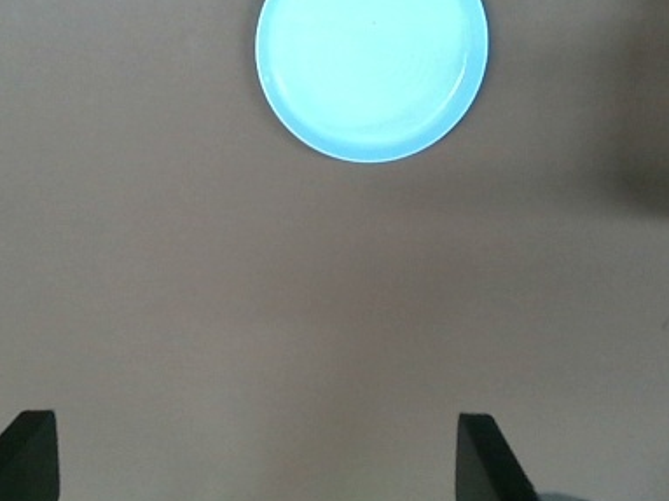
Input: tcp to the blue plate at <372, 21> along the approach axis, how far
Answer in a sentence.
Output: Measured along the approach axis, the fingertips are short of the blue plate at <372, 21> by 15.8in.
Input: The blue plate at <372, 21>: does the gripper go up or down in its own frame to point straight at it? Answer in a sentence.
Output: For pointing at the blue plate at <372, 21>, the required vertical shift in gripper coordinates is up.
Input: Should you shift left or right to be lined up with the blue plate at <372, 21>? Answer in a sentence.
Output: Relative to my fingers, the blue plate at <372, 21> is on my right.
